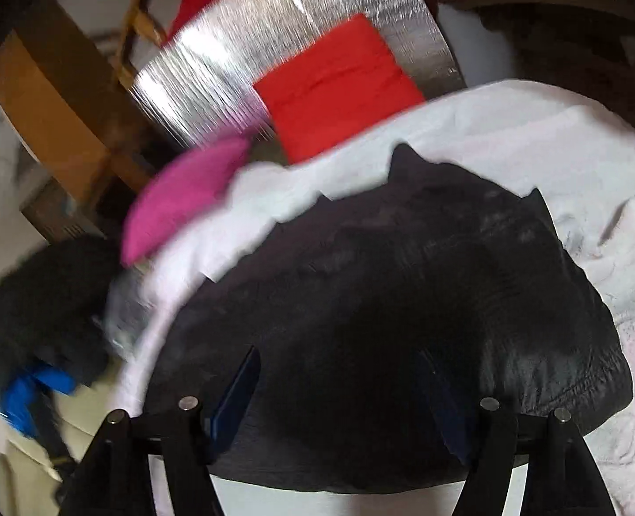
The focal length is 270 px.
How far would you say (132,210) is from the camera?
641mm

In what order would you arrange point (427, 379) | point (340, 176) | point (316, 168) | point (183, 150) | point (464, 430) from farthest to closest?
point (183, 150)
point (316, 168)
point (340, 176)
point (427, 379)
point (464, 430)

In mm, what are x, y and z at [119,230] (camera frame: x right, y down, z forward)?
(-681, -106, 747)

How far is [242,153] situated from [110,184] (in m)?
0.557

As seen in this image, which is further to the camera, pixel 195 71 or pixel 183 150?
pixel 183 150

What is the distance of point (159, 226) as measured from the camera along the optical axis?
571 mm

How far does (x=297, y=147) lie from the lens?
65.7 centimetres

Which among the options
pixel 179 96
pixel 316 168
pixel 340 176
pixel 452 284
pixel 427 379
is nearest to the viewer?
pixel 427 379

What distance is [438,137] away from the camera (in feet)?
1.120

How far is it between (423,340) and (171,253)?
25.78 inches

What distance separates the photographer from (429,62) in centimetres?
61.9

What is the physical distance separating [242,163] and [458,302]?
66.1cm

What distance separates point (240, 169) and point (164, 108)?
514mm

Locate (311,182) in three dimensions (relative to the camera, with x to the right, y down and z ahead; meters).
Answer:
(-0.011, -0.138, 0.486)

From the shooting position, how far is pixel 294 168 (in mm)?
597

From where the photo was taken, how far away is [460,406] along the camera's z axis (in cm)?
6.7

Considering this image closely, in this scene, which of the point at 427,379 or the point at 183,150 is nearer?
the point at 427,379

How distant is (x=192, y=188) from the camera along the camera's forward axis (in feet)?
1.718

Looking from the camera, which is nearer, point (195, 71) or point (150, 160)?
point (195, 71)

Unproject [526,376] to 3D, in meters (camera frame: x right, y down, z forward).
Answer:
(0.097, 0.054, 0.089)

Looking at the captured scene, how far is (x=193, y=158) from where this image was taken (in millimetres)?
633

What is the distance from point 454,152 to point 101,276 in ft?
2.794
